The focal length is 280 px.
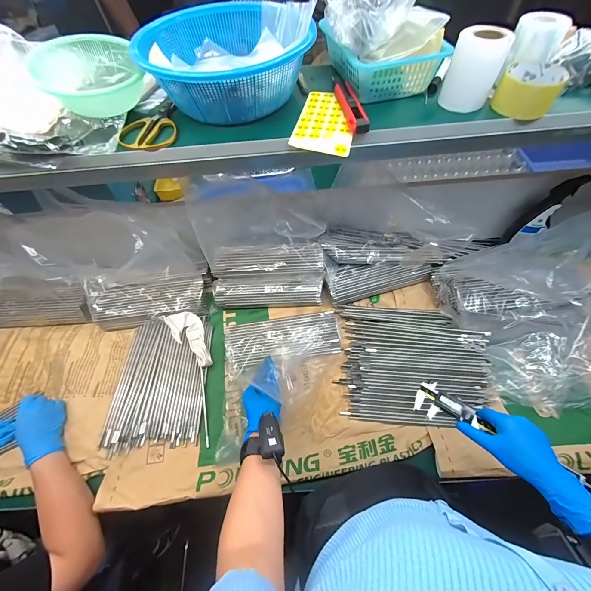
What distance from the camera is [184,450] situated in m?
0.623

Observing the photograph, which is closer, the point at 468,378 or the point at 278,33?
the point at 278,33

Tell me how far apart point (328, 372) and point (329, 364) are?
0.020m

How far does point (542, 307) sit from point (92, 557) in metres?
1.034

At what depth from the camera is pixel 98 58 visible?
51.3 cm

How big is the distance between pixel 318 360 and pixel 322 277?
212 millimetres

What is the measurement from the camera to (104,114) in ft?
1.502

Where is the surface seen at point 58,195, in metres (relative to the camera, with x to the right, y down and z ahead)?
(-0.502, -0.212, 0.602)

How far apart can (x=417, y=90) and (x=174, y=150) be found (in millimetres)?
410

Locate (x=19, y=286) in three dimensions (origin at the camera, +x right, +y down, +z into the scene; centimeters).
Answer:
(-67.9, -2.2, 69.9)

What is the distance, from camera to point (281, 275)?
742 millimetres

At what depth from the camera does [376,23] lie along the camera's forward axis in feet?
1.290

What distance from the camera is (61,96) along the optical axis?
0.425 metres

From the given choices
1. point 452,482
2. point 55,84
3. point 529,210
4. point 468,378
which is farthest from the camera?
point 529,210

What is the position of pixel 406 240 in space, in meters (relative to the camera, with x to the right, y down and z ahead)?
(0.307, -0.153, 0.787)

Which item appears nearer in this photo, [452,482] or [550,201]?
[452,482]

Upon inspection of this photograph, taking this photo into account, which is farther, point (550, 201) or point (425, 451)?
point (550, 201)

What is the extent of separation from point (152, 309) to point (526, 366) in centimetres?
90.1

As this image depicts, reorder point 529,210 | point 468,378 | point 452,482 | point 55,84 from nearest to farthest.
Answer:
point 55,84
point 452,482
point 468,378
point 529,210

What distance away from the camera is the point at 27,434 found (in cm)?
58.6

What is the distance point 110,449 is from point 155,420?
117mm

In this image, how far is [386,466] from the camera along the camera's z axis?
513 mm

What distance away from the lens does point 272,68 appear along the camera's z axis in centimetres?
40.5
